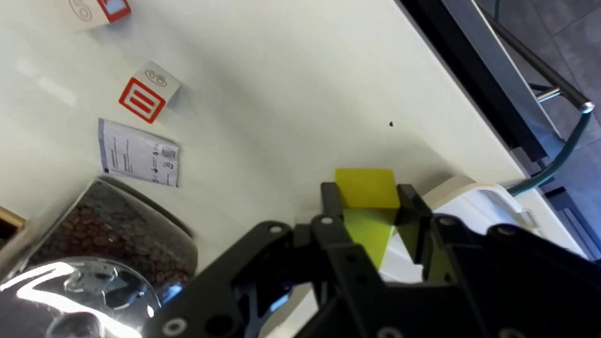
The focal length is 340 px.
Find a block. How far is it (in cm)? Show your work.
Pixel: (151, 88)
Edges: (132, 112), (164, 70)
Apparent size = √((164 − 132)² + (112 − 70)²) = 53 px
Actual size ≈ 4.2 cm
Depth = focal length × actual size / apparent size = 340 × 4.2 / 53 = 26.9 cm
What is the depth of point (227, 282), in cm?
9.3
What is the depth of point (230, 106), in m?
0.29
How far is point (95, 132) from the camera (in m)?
0.32
